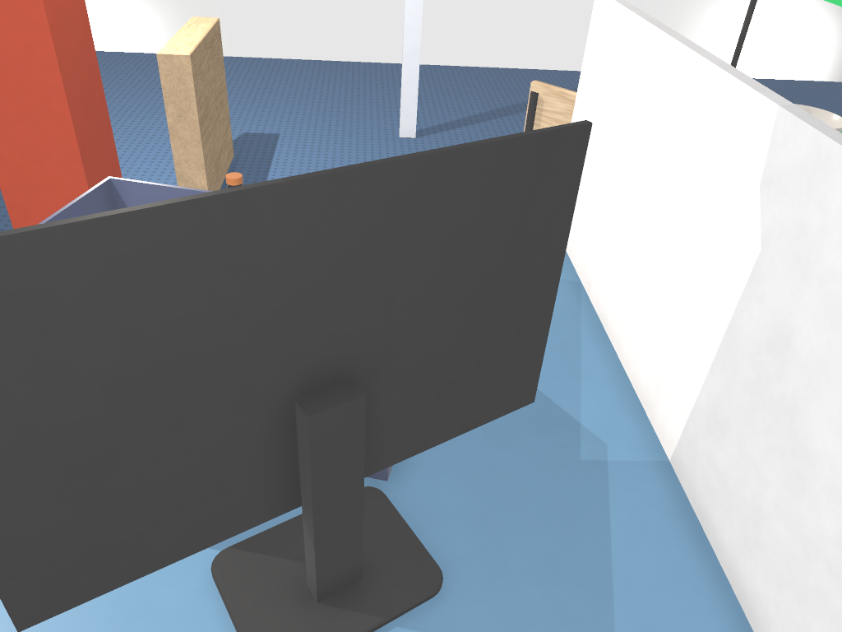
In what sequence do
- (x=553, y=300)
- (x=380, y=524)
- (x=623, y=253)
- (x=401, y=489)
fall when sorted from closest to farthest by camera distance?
(x=553, y=300) → (x=380, y=524) → (x=401, y=489) → (x=623, y=253)

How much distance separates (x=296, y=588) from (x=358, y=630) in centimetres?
8.3

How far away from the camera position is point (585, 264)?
4.195ft

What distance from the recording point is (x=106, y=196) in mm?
1160

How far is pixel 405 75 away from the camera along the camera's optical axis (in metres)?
3.76

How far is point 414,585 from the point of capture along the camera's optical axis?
2.414 feet

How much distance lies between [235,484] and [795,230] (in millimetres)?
584

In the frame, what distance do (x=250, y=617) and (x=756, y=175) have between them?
712 mm

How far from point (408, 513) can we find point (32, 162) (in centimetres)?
251.8

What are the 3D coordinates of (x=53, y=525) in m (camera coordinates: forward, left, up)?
(0.503, 0.276, -0.157)

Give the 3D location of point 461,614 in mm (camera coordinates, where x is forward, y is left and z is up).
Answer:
(722, -44, -321)

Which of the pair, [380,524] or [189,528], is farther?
[380,524]

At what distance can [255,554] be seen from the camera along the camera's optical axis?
0.76 metres

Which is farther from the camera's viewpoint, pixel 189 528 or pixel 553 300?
pixel 553 300

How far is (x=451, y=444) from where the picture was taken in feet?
3.04

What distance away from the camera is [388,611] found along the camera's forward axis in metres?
0.71

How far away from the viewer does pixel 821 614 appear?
2.031 ft
